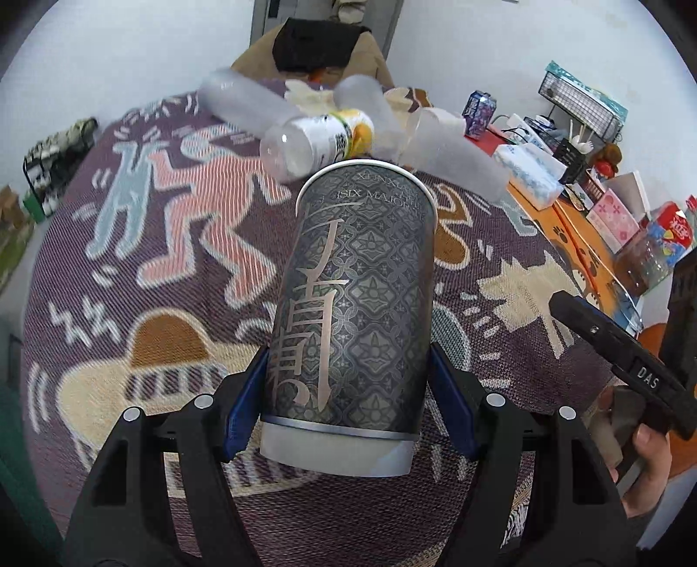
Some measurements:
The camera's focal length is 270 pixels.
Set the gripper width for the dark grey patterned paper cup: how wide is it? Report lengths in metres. approx. 0.066 metres
